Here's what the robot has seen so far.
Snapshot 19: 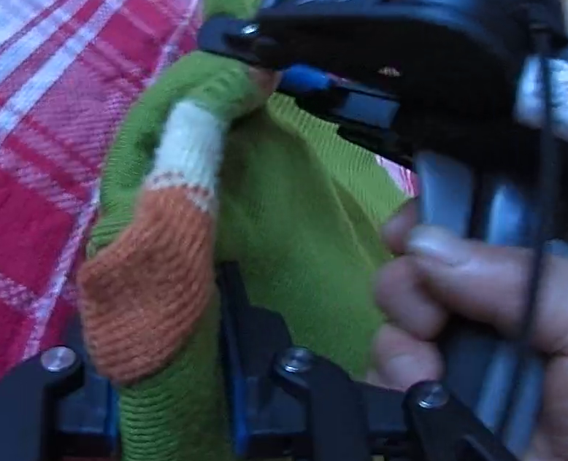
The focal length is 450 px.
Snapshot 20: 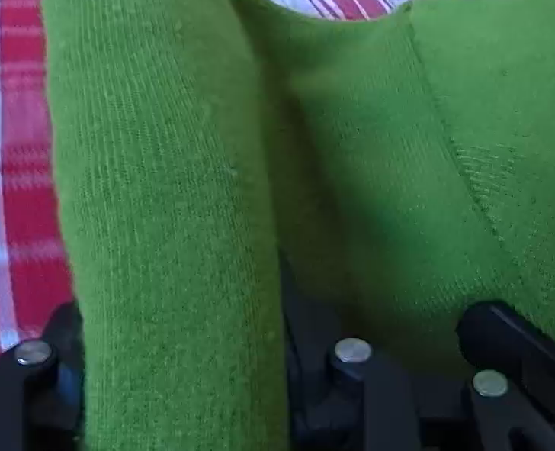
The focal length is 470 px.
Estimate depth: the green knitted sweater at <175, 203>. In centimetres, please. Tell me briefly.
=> The green knitted sweater at <175, 203> sits about 8.7 cm away.
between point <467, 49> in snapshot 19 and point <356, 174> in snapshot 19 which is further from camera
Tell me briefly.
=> Point <356, 174> in snapshot 19 is more distant.
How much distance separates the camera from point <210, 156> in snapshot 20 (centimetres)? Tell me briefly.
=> 9.1 cm.
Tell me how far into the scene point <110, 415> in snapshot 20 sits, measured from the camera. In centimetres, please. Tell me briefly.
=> About 7.4 cm.
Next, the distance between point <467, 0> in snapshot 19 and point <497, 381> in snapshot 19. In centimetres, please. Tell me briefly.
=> 8.3 cm
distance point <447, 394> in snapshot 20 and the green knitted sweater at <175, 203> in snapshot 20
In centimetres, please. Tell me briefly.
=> approx 6.5 cm
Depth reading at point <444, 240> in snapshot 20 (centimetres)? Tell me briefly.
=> Close to 12.9 cm.
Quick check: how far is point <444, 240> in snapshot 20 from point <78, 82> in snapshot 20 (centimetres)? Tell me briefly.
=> Close to 10.5 cm.
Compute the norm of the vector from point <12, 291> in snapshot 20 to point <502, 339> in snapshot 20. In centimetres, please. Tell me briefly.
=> Close to 16.3 cm.
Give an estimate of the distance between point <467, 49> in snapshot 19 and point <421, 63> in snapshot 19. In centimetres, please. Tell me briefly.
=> 1.5 cm or so.
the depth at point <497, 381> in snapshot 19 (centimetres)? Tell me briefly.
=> It's 9.4 cm away.
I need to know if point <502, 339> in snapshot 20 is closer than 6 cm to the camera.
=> No
